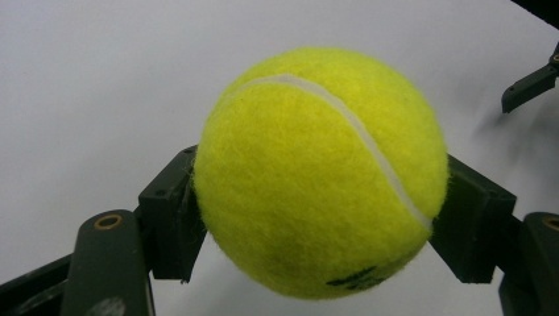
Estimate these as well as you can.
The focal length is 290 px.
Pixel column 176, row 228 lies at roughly 70 millimeters from the camera.
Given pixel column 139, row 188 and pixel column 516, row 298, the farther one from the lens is pixel column 139, row 188.
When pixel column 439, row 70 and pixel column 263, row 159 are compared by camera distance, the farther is pixel column 439, row 70.
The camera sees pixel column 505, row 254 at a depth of 68 millimeters.
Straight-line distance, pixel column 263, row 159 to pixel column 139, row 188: 166 millimeters.
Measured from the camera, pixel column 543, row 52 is 329 millimeters away.
